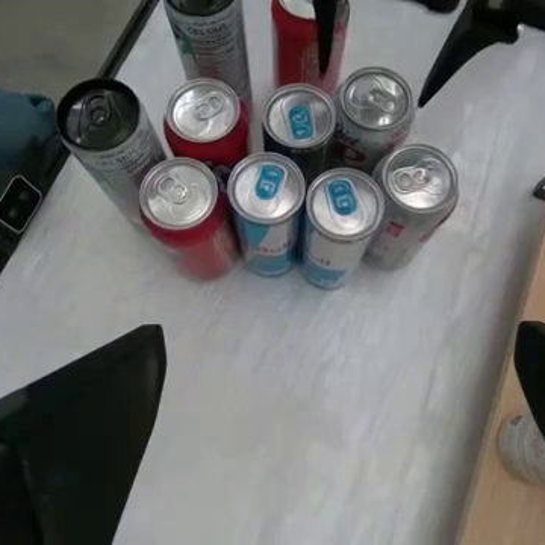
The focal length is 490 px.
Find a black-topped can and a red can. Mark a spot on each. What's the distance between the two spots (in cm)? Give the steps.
Black-topped can: pixel (298, 114), depth ≈ 34.4 cm
Red can: pixel (183, 202), depth ≈ 33.6 cm
Offset in the image plane ≈ 10.1 cm
Depth offset = 34.4 - 33.6 = 0.8 cm
Straight-line distance = sqrt(offset in the image plane^2 + depth offset^2) = sqrt(10.1^2 + 0.8^2) = 10.1 cm
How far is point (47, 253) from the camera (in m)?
0.455
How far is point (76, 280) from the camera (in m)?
0.448
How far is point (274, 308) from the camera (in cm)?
44.2
